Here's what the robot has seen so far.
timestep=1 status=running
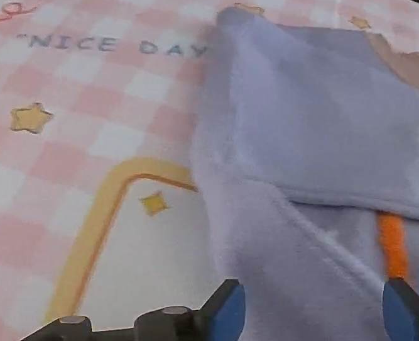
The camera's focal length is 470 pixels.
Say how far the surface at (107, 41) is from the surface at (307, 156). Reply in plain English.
The surface at (107, 41) and the surface at (307, 156) sit about 0.169 metres from each other.

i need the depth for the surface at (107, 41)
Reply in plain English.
From where the picture was taken, the surface at (107, 41) is about 0.326 metres away.

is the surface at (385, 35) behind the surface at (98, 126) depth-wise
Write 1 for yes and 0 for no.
1

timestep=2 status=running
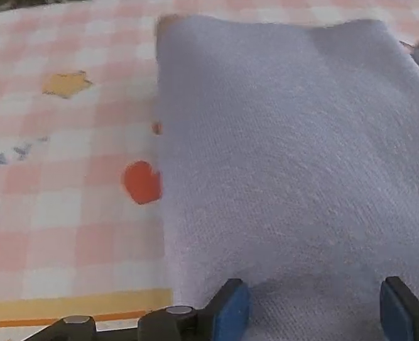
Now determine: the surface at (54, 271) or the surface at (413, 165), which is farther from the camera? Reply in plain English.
Ranking the surface at (54, 271) and the surface at (413, 165) by depth, the farther comes out as the surface at (54, 271).

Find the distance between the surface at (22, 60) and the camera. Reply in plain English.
The surface at (22, 60) is at a depth of 0.370 metres.

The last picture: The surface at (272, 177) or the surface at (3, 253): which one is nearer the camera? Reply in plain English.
Checking the surface at (272, 177) against the surface at (3, 253), the one with less depth is the surface at (272, 177).

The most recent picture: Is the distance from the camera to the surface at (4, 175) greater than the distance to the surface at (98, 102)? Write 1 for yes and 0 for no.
0

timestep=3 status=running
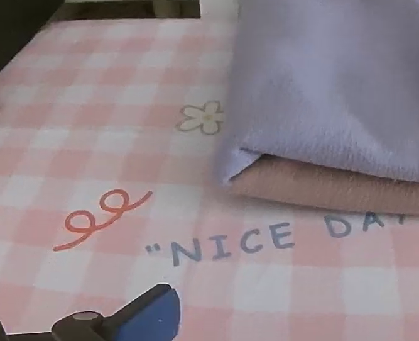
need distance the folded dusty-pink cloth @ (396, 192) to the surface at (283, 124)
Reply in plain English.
The estimated distance from the surface at (283, 124) to the folded dusty-pink cloth @ (396, 192) is 0.070 metres.

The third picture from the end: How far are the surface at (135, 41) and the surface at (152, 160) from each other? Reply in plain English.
The distance separating the surface at (135, 41) and the surface at (152, 160) is roughly 0.114 metres.

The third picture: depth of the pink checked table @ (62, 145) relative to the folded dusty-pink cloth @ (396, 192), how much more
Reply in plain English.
The difference in camera distance, the pink checked table @ (62, 145) minus the folded dusty-pink cloth @ (396, 192), is 0.083 metres.

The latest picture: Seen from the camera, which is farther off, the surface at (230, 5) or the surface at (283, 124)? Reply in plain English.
Out of the surface at (230, 5) and the surface at (283, 124), the one further from the camera is the surface at (230, 5).

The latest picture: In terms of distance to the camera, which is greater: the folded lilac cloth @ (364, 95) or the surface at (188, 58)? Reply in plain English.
Seen from the camera, of the folded lilac cloth @ (364, 95) and the surface at (188, 58) the further one is the surface at (188, 58).

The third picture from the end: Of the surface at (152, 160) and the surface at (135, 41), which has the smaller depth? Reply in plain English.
Out of the surface at (152, 160) and the surface at (135, 41), closest to the camera is the surface at (152, 160).

